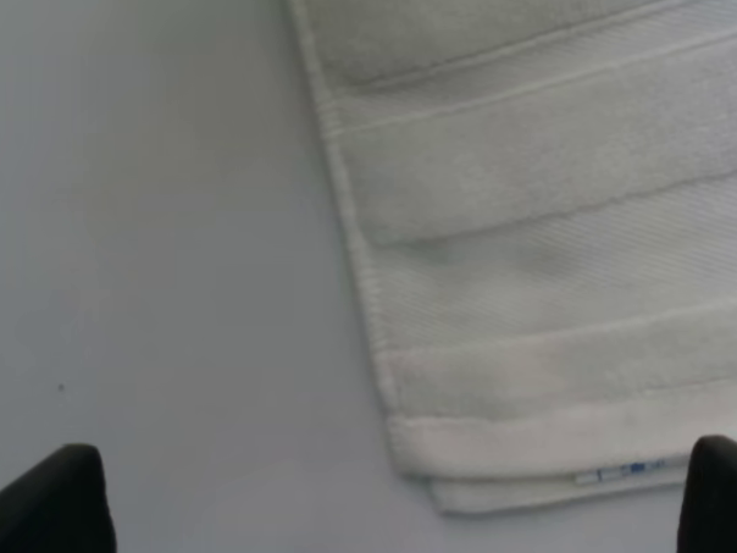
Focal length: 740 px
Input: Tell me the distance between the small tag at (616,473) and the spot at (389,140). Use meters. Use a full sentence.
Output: From the small tag at (616,473) to the spot at (389,140) it is 0.102 m.
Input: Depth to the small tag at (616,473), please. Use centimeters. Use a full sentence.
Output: Relative to the camera, the small tag at (616,473) sits at a depth of 19.2 cm.
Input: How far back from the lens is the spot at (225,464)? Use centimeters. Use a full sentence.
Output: The spot at (225,464) lies at roughly 21.3 cm from the camera.
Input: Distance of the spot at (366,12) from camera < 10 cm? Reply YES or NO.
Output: NO
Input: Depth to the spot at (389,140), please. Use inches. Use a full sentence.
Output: The depth of the spot at (389,140) is 7.1 in.
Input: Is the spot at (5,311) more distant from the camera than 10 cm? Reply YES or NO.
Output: YES
